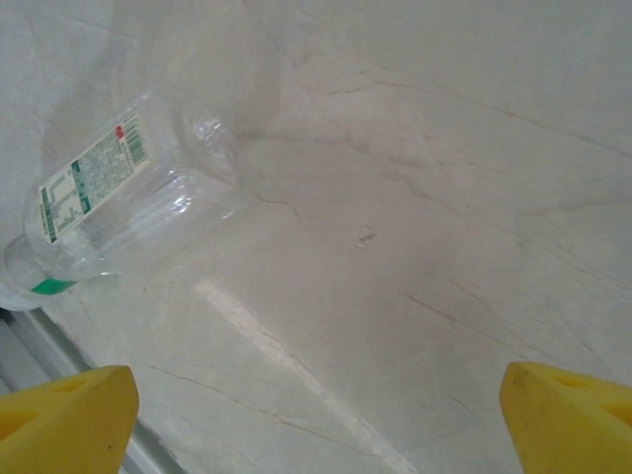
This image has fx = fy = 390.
In the real scene, the spot at pixel <81, 64> and the spot at pixel <620, 329> are separated by 13.3in, point to point.
The spot at pixel <93, 331> lies at a distance from the spot at pixel <534, 18> of about 11.7in.
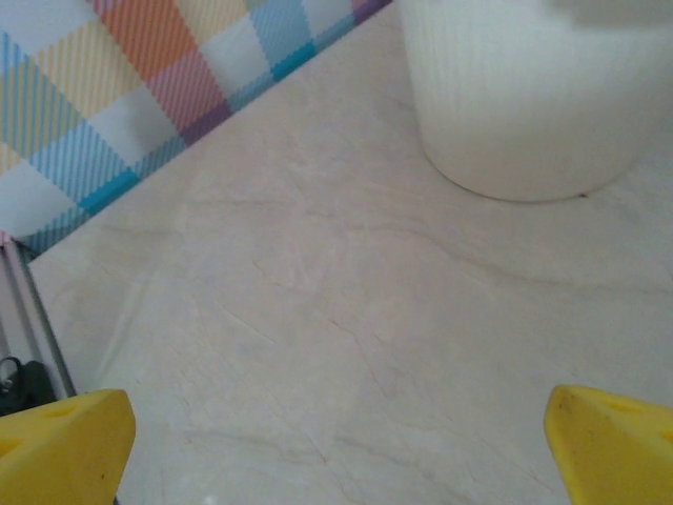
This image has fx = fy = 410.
In the real scene, the spot at pixel <464, 197> and the spot at pixel <586, 102> are separated by 5.4in, point to point.
The spot at pixel <82, 358> lies at a distance from the spot at pixel <553, 407> of about 17.9in.
